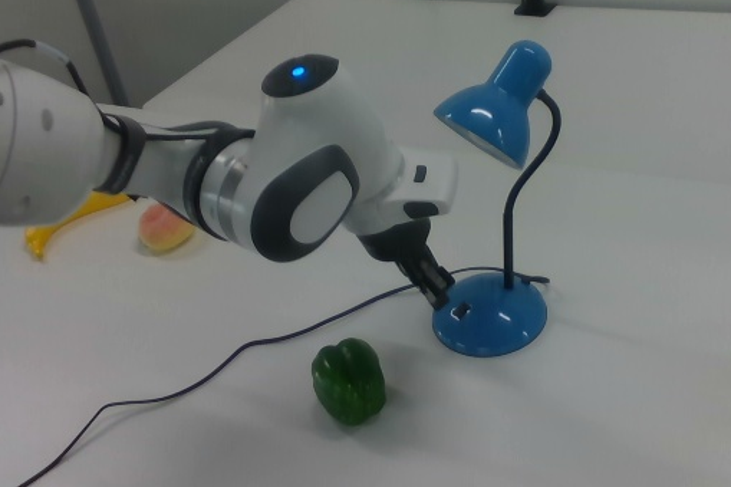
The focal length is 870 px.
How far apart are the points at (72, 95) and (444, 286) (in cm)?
43.5
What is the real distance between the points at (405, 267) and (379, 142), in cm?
17.2
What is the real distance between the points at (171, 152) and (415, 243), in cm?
25.4
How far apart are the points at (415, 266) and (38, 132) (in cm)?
43.2
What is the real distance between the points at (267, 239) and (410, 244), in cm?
18.8
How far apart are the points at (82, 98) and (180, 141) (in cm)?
19.0
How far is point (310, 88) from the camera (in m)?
0.730
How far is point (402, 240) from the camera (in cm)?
86.5
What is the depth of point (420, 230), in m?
0.875
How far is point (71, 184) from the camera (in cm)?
56.8
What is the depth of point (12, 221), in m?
0.563
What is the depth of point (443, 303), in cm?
97.9
